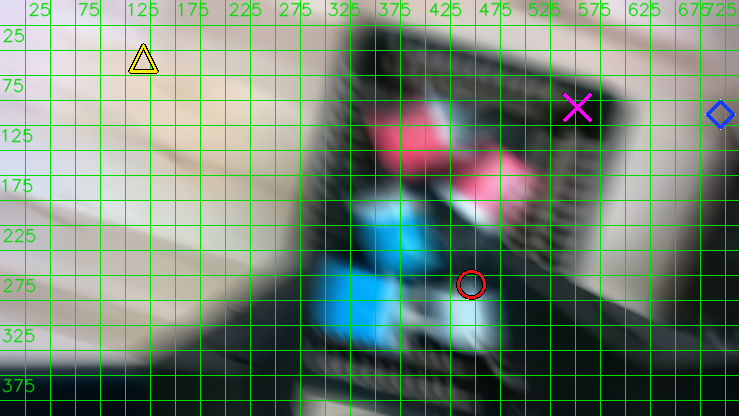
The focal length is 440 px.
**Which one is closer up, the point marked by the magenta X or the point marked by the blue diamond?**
the point marked by the magenta X

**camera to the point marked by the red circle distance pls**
21.3 centimeters

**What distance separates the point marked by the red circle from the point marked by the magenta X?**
9.4 centimeters

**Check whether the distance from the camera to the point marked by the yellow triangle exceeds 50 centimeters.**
nope

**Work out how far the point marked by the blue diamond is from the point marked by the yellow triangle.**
30.4 centimeters

